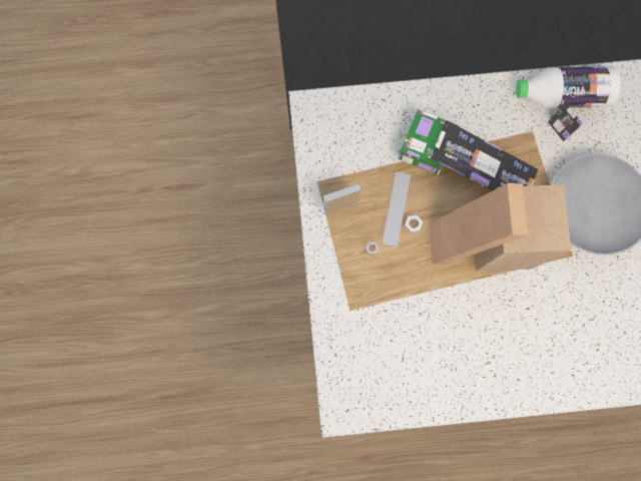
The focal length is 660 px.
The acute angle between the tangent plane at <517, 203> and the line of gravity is 74 degrees.
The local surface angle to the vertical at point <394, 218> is 90 degrees.
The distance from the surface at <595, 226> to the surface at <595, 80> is 9.5 inches.
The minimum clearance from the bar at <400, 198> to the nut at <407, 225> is 0.2 inches.
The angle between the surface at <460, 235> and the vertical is 16 degrees.
